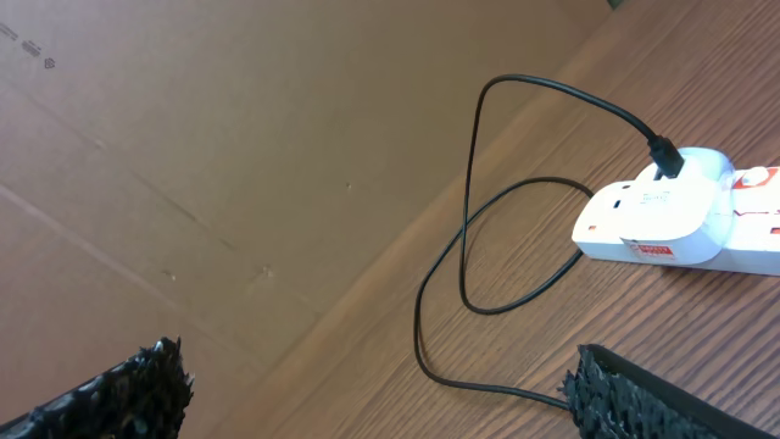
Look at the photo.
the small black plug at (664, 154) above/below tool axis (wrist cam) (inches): 0.5 up
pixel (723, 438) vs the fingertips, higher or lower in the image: lower
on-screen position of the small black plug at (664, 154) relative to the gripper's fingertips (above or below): above
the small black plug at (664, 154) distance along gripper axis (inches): 5.7
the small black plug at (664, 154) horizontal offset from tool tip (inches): 6.1 right
